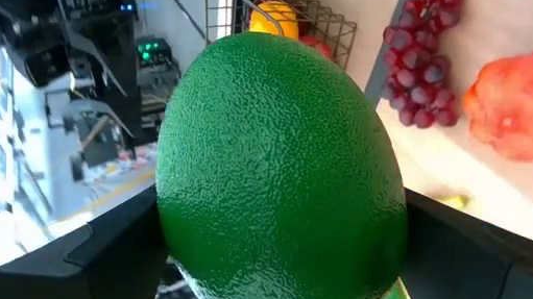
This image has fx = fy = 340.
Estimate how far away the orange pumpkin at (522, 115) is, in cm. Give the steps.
Actual size ≈ 7.0 cm
Endpoints: (522, 55), (522, 160)
Size in the image = 160 - 55 = 105 px
Distance = focal length · actual size / size in the image = 340 · 7.0 / 105 = 22.7 cm
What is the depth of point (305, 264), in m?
0.070
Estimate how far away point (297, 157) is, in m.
0.070
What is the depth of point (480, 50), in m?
0.280
